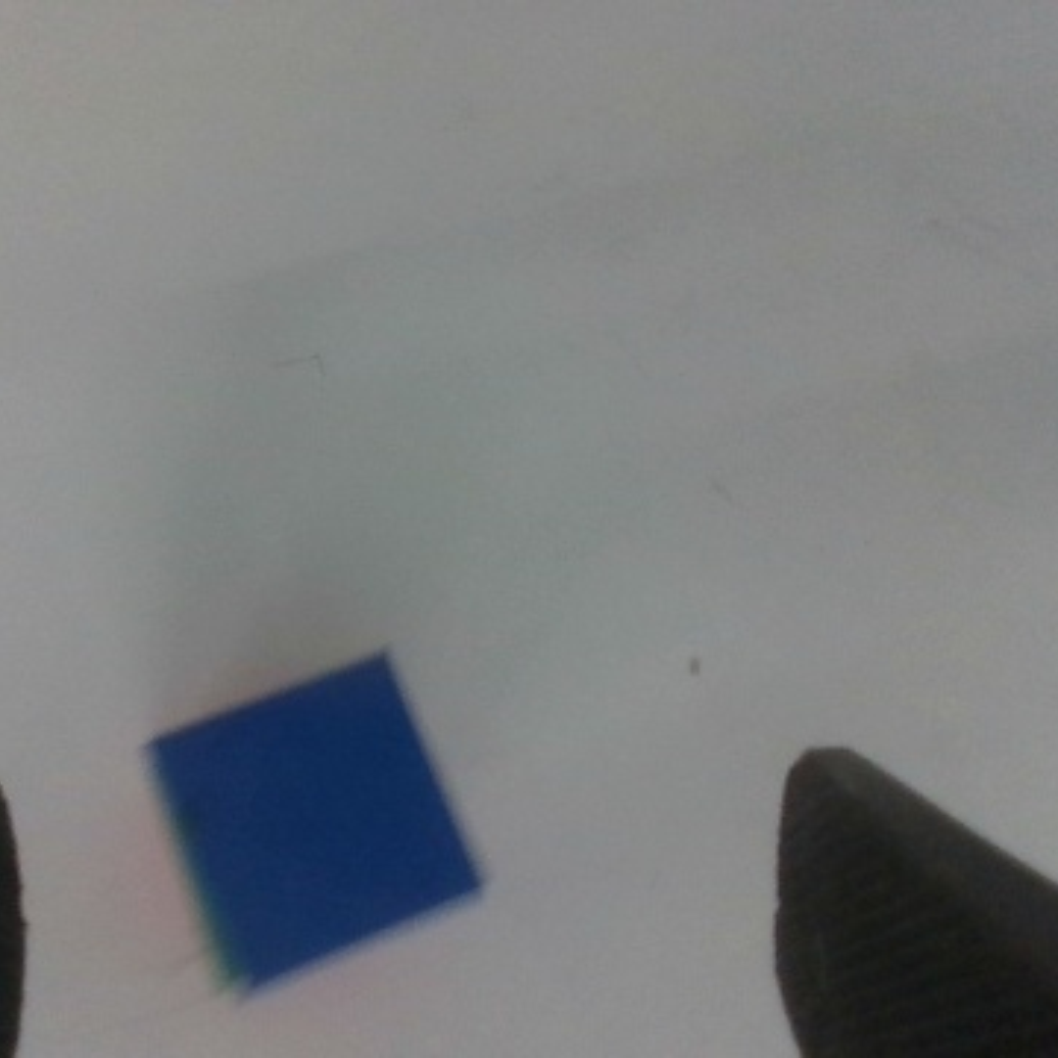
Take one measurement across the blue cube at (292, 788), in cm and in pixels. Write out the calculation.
Actual span ≈ 5.2 cm
Edges: (256, 700), (357, 942)
Apparent span = √((357 − 256)² + (942 − 700)²) = 262 px
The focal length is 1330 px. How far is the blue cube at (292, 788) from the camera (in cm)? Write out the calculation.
Depth = focal length × actual span ÷ apparent span = 1330 × 5.2 ÷ 262 = 26.4 cm
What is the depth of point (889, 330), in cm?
47.1
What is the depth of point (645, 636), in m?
0.415
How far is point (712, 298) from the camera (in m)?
0.465
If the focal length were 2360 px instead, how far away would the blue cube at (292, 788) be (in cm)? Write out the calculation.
Depth = focal length × actual span ÷ apparent span = 2360 × 5.2 ÷ 262 = 46.8 cm
